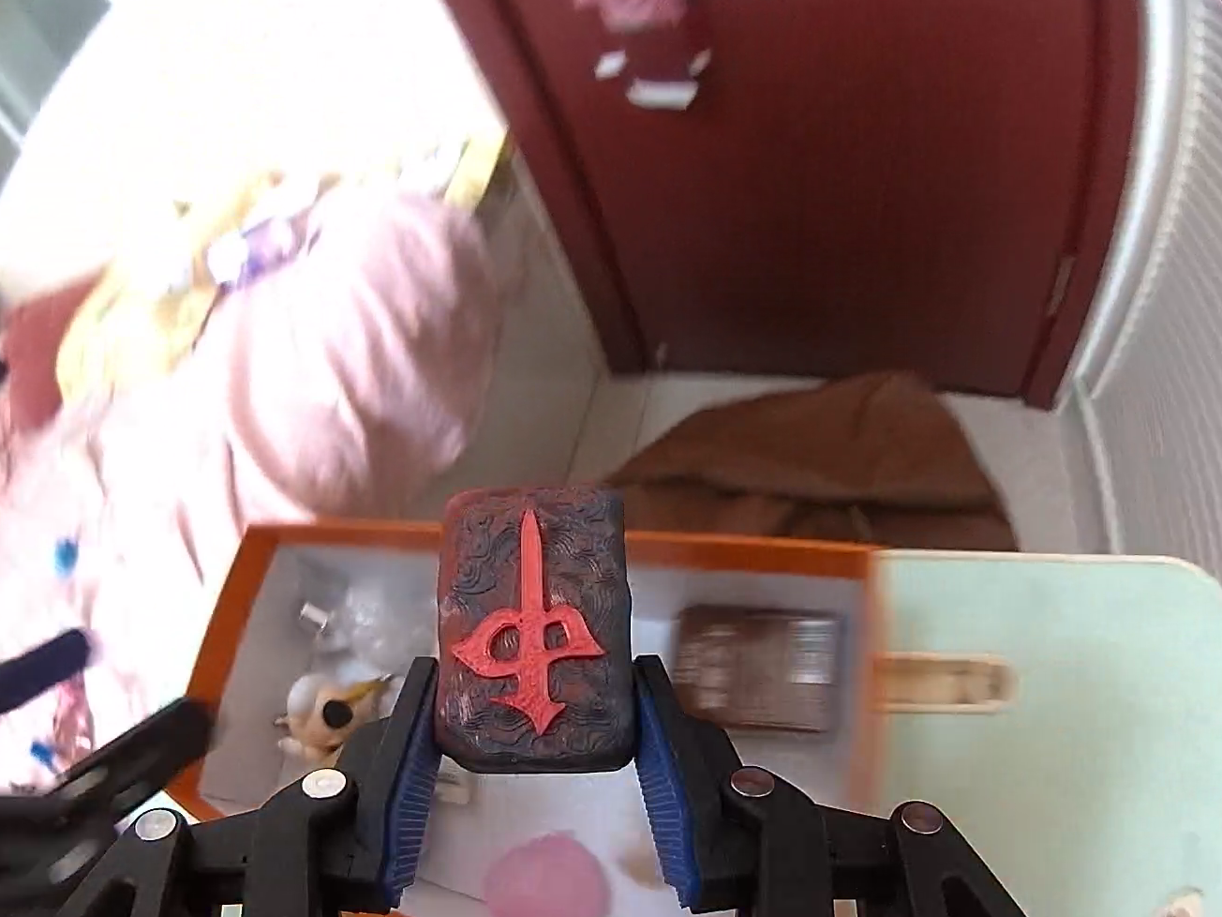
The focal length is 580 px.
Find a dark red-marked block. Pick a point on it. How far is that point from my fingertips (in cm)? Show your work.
Where the fingertips would meet: pixel (539, 685), depth ≈ 12.9 cm
Dark red-marked block: pixel (532, 587), depth ≈ 10.7 cm
Ahead = object depth - fingertip depth = 10.7 - 12.9 = -2.2 cm
Right of the fingertips ≈ -0.2 cm
Down from the fingertips ≈ -2.5 cm
Straight-line distance = sqrt(ahead^2 + right^2 + down^2) = sqrt((-2.2)^2 + (-0.2)^2 + (-2.5)^2) = 3.3 cm
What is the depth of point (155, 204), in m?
0.78
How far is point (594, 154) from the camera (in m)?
0.62
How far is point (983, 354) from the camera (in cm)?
65.0
